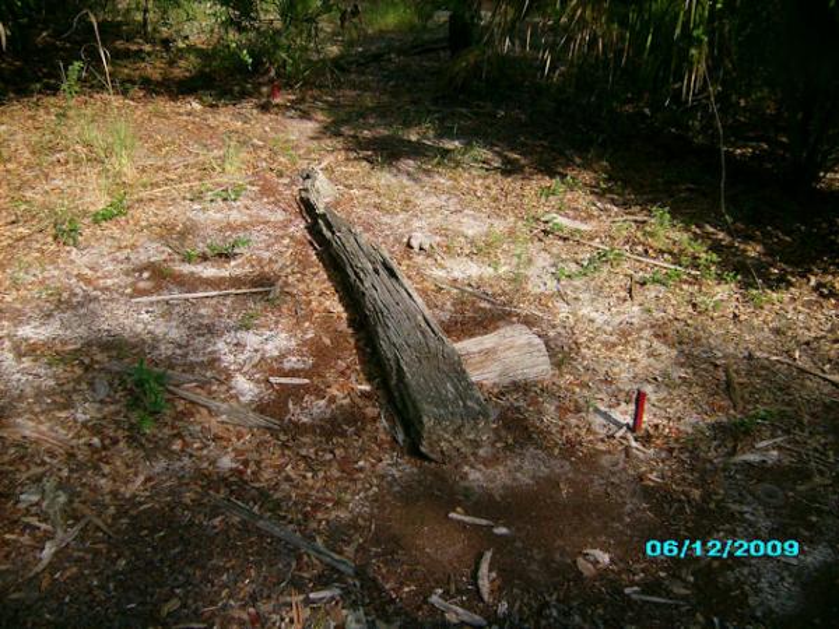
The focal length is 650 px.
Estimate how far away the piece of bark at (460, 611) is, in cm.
234.0
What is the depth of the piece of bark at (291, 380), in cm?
335.2
